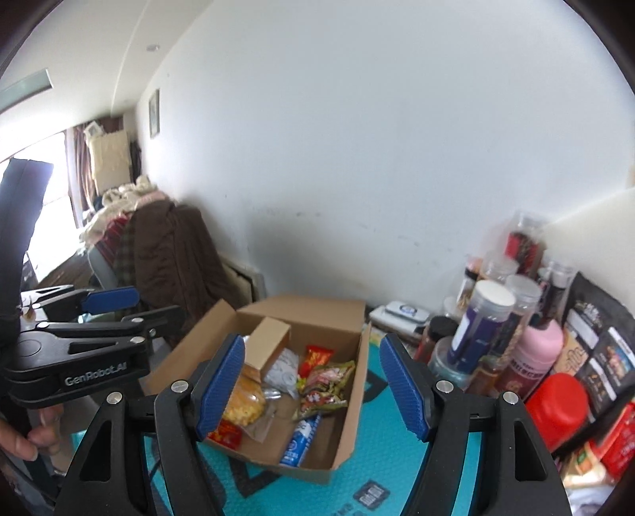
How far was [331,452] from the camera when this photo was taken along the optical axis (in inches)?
10.79

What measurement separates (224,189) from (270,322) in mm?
739

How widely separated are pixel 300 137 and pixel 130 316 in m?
0.594

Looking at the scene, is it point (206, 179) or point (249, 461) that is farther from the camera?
point (206, 179)

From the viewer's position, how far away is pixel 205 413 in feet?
0.208

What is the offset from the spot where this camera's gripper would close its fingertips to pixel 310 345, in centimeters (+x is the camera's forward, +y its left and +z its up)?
(29.5, 0.8, -9.7)

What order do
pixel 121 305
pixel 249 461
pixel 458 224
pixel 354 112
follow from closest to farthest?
1. pixel 121 305
2. pixel 249 461
3. pixel 458 224
4. pixel 354 112

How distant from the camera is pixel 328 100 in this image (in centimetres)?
47.2

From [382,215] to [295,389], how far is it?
0.388 meters

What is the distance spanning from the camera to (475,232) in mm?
377

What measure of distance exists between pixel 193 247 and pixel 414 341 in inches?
29.68

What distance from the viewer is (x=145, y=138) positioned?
1.662 meters

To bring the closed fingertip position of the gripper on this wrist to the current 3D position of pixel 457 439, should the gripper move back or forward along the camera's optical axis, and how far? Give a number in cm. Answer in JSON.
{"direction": "back", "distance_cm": 8.2}

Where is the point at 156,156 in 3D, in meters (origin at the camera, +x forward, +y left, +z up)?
(1.500, 1.254, 0.914)

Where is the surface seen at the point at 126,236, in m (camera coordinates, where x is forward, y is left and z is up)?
(0.606, 0.596, 0.109)

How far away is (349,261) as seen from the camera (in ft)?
2.025

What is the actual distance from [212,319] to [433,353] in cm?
35.6

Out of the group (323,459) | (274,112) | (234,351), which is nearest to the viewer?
(234,351)

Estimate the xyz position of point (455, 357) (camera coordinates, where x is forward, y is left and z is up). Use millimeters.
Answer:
(268, -187, -114)

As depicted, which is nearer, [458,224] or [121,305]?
[121,305]

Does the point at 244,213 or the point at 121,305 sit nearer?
the point at 121,305

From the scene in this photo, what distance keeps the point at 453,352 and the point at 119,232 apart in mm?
912

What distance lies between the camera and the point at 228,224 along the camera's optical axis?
3.220 ft

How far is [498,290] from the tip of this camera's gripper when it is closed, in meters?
0.241

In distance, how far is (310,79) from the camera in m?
0.472

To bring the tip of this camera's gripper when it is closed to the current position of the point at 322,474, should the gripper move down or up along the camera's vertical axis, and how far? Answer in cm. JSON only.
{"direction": "down", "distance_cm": 18.6}

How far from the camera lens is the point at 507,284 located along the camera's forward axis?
0.243m
